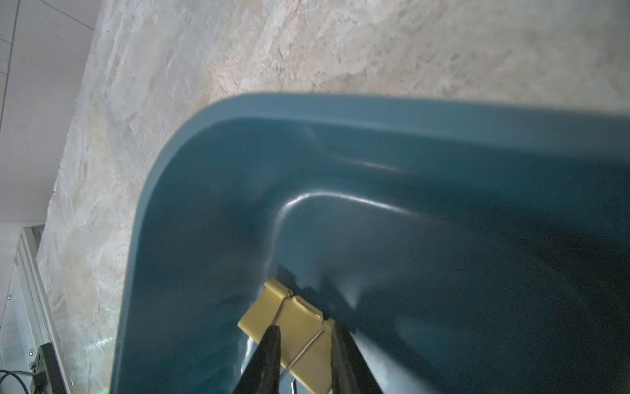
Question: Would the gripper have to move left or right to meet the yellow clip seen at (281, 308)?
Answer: left

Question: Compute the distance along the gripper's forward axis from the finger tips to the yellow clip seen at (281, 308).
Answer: 1.3 centimetres

